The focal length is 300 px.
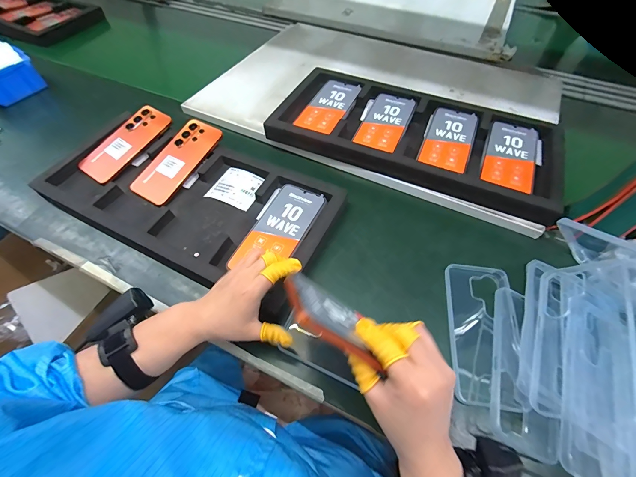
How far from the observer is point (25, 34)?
0.83 metres

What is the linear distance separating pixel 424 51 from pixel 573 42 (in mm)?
569

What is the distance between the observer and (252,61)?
72.2 centimetres

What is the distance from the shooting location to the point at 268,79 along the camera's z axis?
0.67 m

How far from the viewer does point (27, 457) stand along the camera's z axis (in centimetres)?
17.1

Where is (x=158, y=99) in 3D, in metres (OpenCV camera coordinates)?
(-0.367, -0.320, 0.689)

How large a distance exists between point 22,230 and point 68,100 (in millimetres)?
376

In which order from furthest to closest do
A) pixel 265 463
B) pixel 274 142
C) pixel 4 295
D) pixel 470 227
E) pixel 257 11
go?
1. pixel 257 11
2. pixel 4 295
3. pixel 274 142
4. pixel 470 227
5. pixel 265 463

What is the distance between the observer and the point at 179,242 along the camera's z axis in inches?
17.75

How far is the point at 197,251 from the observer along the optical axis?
0.44 meters

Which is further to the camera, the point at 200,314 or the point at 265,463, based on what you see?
the point at 200,314

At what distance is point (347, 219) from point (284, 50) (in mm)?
525

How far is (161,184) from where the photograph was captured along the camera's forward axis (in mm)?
501

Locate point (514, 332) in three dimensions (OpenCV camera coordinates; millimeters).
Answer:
(239, 115, 366)

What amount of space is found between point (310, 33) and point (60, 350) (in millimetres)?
842

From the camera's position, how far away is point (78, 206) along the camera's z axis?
468 mm

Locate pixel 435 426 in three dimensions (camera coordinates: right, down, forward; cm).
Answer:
(8.8, 14.1, 22.5)

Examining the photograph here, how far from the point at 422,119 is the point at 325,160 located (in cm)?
20.2

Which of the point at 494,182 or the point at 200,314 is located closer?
the point at 200,314

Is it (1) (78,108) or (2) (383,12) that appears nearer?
(1) (78,108)

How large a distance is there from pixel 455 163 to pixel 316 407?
0.48 m

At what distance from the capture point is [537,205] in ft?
1.38

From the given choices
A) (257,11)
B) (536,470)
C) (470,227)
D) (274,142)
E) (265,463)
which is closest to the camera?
(265,463)
